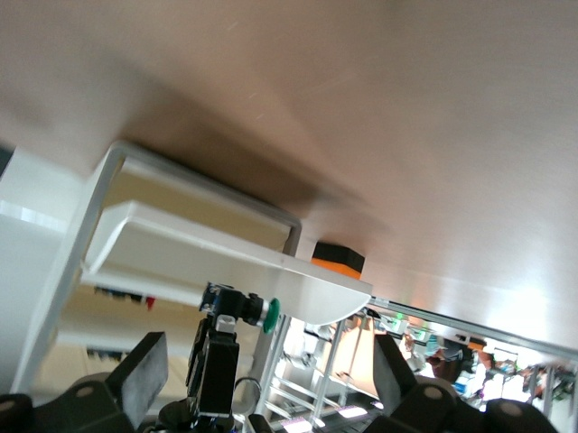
What's the distance from my viewpoint to the spot at (159, 62)? Roughly is fine. Tell me briefly.
Answer:
Looks like 22 centimeters.
Any idea how far the spot at (177, 410) is from the spot at (161, 282)? Roughly is fine. Tell me briefly.
Answer:
Close to 15 centimeters.
Which lies at a shorter distance from the camera: the spot at (161, 282) or the spot at (162, 104)? Answer in a sentence.
Answer:
The spot at (162, 104) is nearer.
